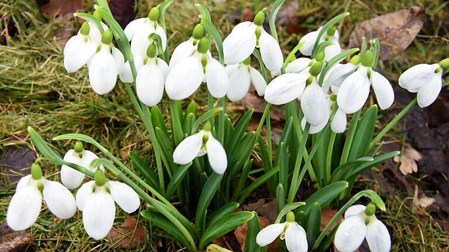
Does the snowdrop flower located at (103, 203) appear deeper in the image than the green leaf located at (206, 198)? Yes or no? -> No.
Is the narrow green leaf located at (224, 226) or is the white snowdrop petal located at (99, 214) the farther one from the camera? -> narrow green leaf
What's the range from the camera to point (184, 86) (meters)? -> 0.265
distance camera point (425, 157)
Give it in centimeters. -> 44.8
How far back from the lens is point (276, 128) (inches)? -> 17.7
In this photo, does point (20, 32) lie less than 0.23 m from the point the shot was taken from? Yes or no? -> No.
